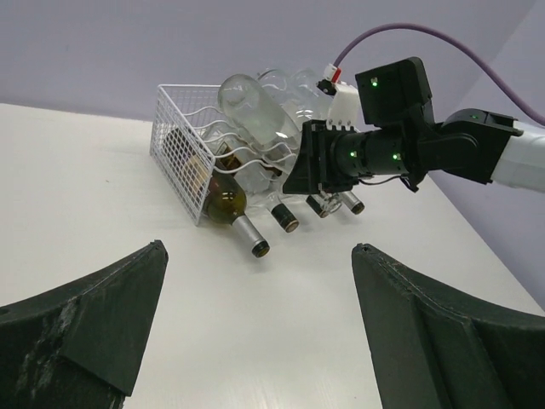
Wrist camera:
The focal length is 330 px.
- From the camera's viewpoint, is the spot at pixel [402, 185] closer in than the spot at pixel [121, 290]?
Options: No | Yes
- No
- the spot at pixel [61, 17] further than 900 millimeters from cam
Options: No | Yes
- No
- How far is the spot at pixel [402, 185] away from the spot at pixel [61, 17]?
Options: 85 millimeters | 182 millimeters | 390 millimeters | 838 millimeters
- 838 millimeters
- depth from camera for the spot at pixel [435, 242]
Options: 1460 millimeters | 774 millimeters
- 774 millimeters
- Could you estimate how far the spot at pixel [227, 63] is from the camera?
Options: 1986 millimeters | 694 millimeters | 1174 millimeters
- 694 millimeters
- Need depth of the spot at pixel [255, 187] from the camera.
Options: 627 millimeters | 1139 millimeters
- 627 millimeters
- Does the spot at pixel [392, 120] sit beyond the 490 millimeters mark from the camera?
Options: No | Yes
- No
